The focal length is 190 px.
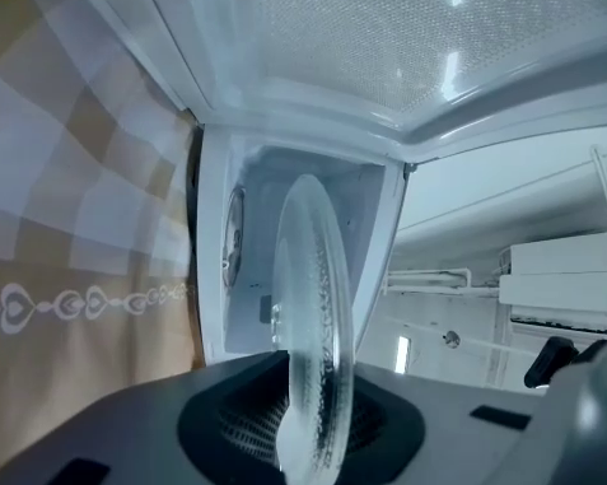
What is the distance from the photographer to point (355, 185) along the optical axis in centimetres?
28.7

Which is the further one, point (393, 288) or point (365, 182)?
point (393, 288)

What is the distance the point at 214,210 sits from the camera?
0.192 metres

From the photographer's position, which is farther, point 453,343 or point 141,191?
point 453,343

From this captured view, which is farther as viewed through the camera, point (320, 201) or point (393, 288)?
point (393, 288)

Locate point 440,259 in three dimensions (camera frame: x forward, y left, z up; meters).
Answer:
(2.421, -1.963, -0.199)

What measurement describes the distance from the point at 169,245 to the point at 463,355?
338.1cm

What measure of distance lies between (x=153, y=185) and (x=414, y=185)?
1.171m

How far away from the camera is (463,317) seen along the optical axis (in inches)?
85.28

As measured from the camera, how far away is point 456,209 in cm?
116.1

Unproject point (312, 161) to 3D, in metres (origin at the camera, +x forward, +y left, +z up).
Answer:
(0.373, -0.018, 0.163)

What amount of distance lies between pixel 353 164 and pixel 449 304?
3.252 m

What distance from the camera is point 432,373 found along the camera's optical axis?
235.8cm

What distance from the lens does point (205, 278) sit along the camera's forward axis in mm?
205

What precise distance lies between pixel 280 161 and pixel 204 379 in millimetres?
389

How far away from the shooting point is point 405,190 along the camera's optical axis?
0.710 ft

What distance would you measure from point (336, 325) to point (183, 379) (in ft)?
0.227

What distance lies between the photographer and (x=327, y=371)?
0.235 feet

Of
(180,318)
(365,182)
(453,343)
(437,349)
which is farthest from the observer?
(437,349)

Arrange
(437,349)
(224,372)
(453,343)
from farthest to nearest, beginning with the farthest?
(437,349), (453,343), (224,372)

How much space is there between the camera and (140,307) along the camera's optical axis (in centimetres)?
11.3

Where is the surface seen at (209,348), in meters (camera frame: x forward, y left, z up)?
(0.227, 0.132, -0.146)

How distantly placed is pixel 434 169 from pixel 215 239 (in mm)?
1024
